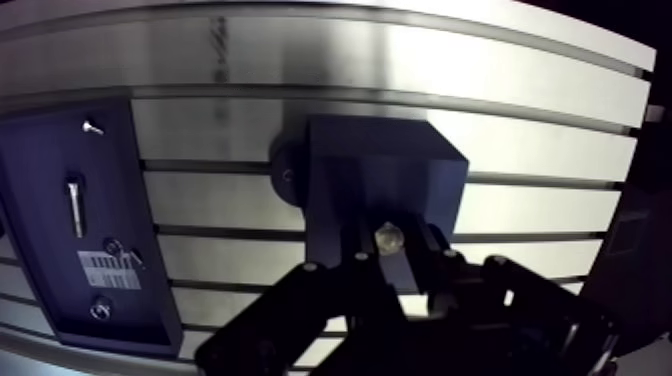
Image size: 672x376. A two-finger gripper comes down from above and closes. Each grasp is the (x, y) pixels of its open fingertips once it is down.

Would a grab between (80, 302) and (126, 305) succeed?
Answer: Yes

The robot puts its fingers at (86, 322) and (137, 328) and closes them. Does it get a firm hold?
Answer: No

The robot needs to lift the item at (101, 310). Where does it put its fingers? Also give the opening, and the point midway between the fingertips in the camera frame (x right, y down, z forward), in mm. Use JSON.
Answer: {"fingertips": [[79, 301], [128, 309]], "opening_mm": 50, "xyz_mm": [-186, 97, 279]}

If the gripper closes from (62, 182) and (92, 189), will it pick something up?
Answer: Yes

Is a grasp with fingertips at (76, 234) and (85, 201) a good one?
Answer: No

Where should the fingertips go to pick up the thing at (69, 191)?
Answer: [[61, 201], [97, 210]]

